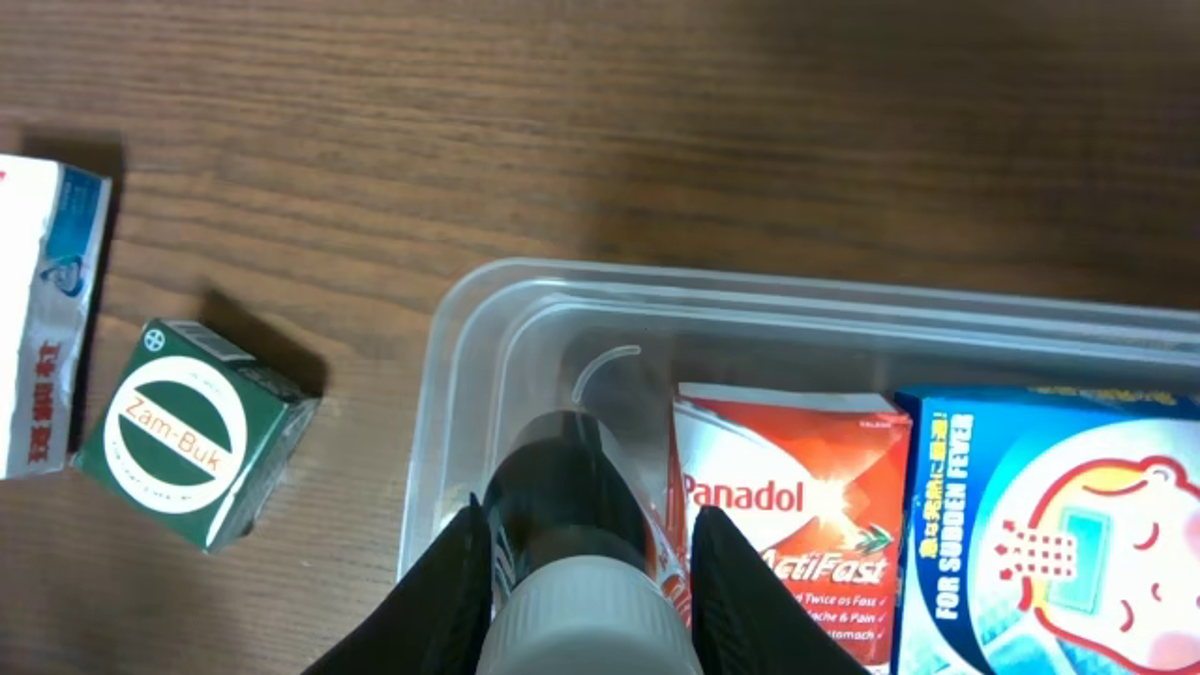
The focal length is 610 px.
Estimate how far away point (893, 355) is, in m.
0.21
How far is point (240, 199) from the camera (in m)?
0.25
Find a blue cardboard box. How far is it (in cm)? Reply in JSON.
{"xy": [1052, 552], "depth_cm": 18.3}
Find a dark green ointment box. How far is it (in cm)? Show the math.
Position in the image: (197, 432)
Endpoints: (146, 510), (243, 352)
Apparent size = sqrt((243 - 146)**2 + (510 - 352)**2) = 185 px
Physical size ~ 6.5 cm
Depth = focal length * physical size / apparent size = 610 * 6.5 / 185 = 21.4 cm
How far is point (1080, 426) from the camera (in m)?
0.18
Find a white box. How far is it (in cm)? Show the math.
Position in the image: (51, 195)
Endpoints: (55, 164), (55, 469)
Apparent size = 469 - 164 = 305 px
Physical size ~ 12.0 cm
Depth = focal length * physical size / apparent size = 610 * 12.0 / 305 = 24.0 cm
